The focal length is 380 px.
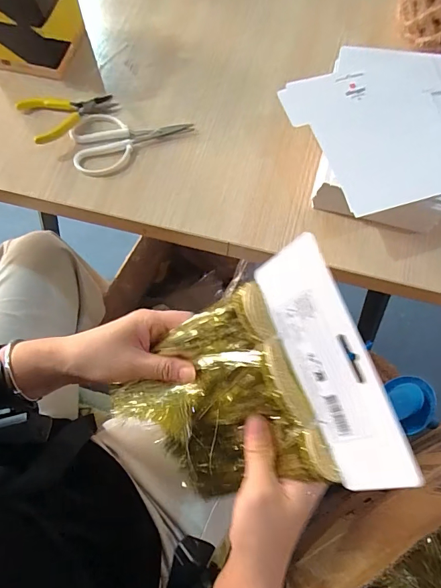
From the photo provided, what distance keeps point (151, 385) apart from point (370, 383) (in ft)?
0.65

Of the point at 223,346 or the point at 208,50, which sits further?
the point at 208,50

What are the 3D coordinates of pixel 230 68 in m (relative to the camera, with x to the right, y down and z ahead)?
(0.015, -0.282, 0.585)

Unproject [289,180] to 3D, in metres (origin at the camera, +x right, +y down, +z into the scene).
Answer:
(0.082, -0.120, 0.489)

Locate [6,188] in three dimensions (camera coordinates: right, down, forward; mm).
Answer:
(-246, -108, 478)

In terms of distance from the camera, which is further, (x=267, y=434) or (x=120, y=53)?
(x=120, y=53)

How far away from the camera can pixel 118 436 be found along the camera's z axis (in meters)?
0.50

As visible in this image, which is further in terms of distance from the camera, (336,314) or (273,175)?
(273,175)

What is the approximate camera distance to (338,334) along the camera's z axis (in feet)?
0.78

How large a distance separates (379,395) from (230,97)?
1.479ft

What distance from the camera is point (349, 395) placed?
0.775 ft

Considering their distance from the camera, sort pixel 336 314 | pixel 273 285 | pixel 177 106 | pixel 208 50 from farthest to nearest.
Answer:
pixel 208 50 → pixel 177 106 → pixel 273 285 → pixel 336 314

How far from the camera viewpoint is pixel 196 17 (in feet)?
2.09

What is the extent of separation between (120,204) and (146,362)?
209 mm

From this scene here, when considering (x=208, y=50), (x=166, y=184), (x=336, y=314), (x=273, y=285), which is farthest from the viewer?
(x=208, y=50)

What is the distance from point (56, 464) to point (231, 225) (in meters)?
0.32

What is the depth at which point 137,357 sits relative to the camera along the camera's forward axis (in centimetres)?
33.5

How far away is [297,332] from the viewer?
10.18 inches

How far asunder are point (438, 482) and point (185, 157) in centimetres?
58.4

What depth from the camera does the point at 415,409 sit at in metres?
0.87

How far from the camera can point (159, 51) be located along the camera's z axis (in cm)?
59.4

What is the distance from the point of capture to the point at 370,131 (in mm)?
469

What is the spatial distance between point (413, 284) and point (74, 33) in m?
0.53
